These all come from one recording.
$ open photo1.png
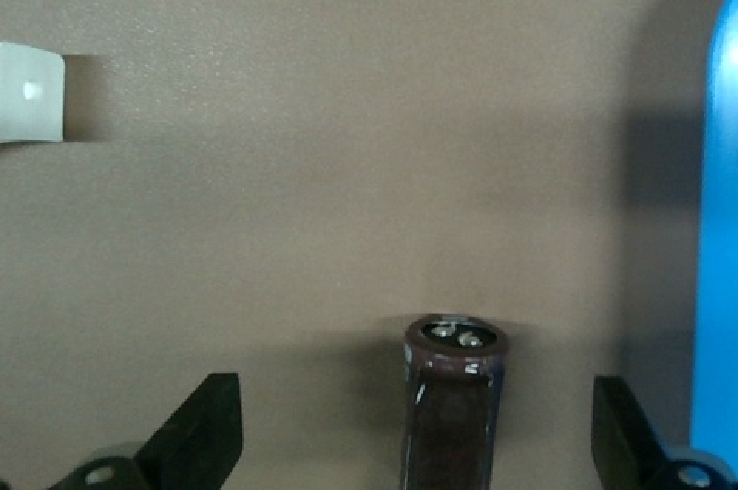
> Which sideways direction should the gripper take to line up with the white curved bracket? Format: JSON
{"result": "left"}
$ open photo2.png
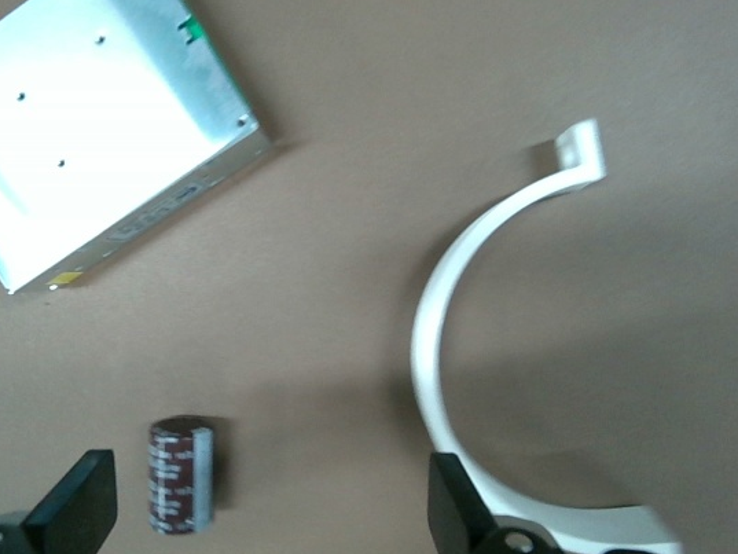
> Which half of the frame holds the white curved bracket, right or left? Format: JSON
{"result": "right"}
